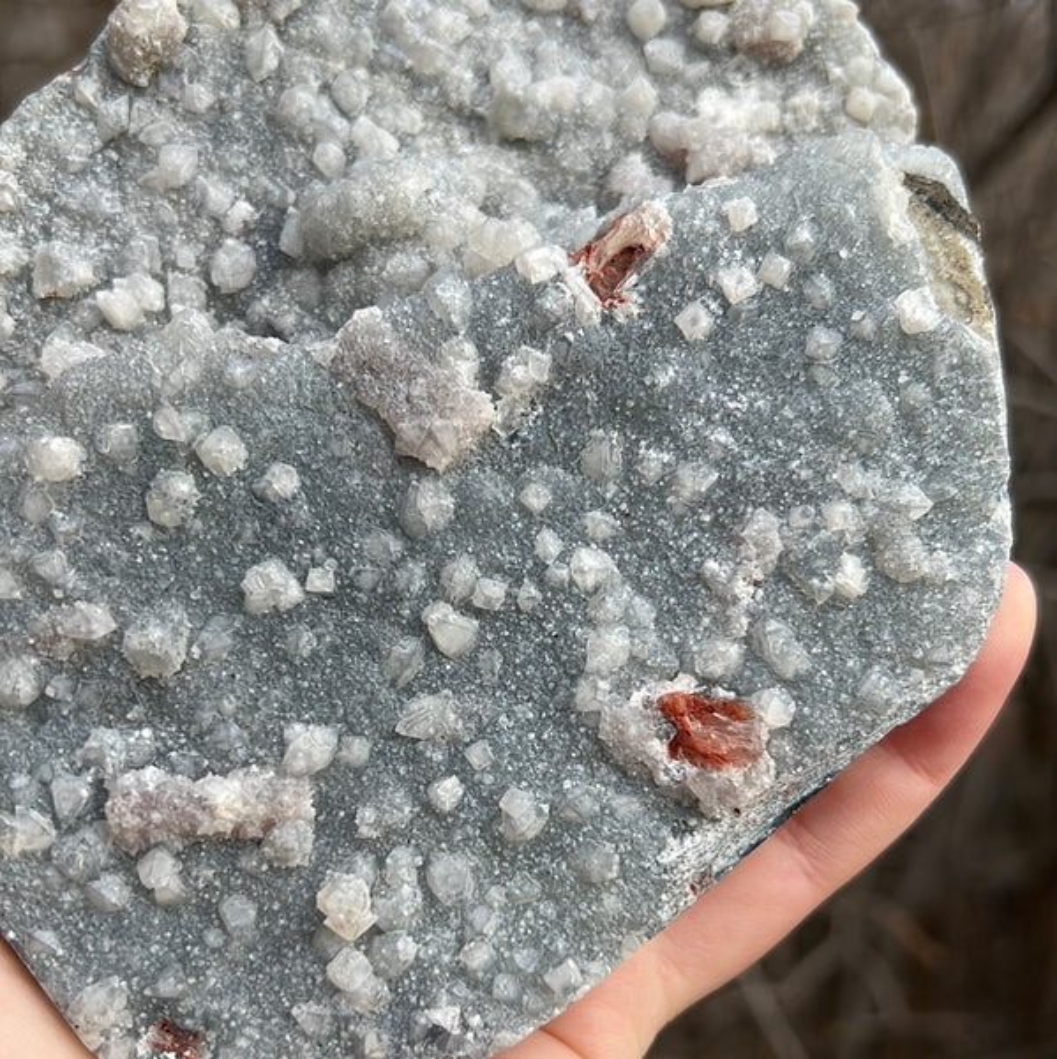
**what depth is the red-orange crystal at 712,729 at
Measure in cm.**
29.2 centimetres

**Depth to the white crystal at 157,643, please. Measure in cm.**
28.8 centimetres

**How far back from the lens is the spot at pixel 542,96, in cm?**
31.6 centimetres

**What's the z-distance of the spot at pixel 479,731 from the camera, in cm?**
29.3 centimetres

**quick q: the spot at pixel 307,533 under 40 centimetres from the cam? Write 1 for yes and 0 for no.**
1

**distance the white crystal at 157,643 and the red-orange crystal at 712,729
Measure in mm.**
78 millimetres

